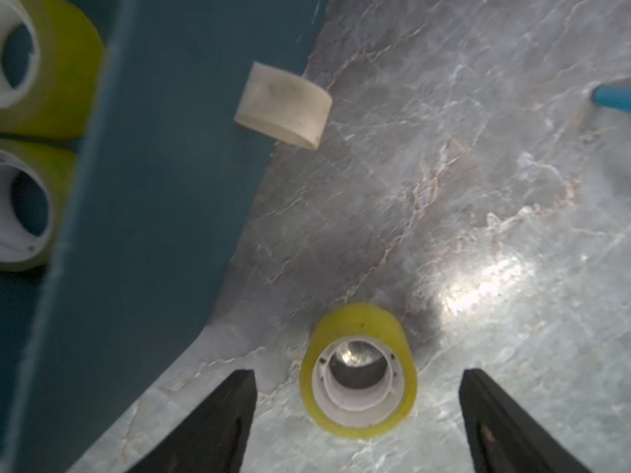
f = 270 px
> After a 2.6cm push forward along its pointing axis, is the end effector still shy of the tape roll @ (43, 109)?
yep
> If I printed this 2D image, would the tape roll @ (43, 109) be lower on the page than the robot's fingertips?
nope
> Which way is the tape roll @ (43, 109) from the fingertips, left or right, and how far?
left: 10.6cm
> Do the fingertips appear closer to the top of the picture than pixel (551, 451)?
yep
